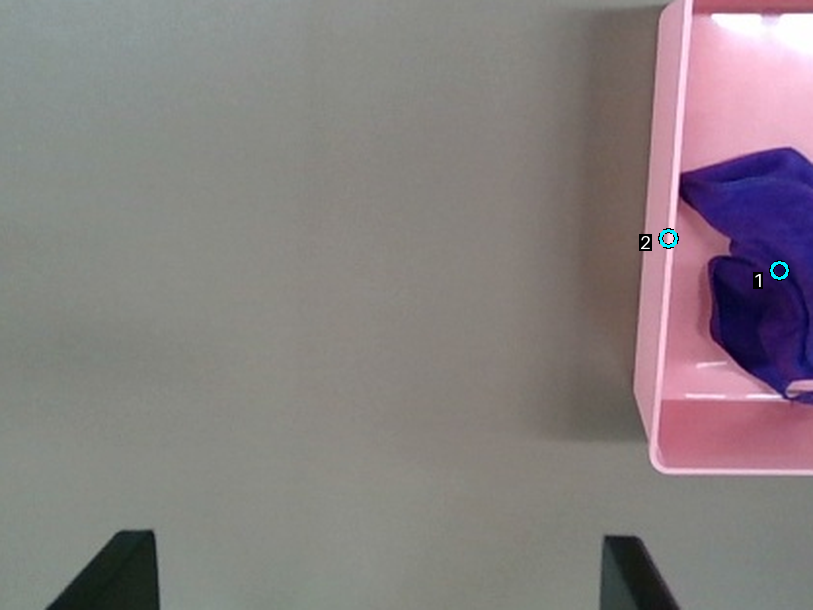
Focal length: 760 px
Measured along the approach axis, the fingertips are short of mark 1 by 35.4 cm.
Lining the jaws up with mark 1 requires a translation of 24.8 cm to the right and 2.4 cm up.
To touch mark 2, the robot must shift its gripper 15.9 cm to the right, 4.8 cm up and 31.7 cm forward.
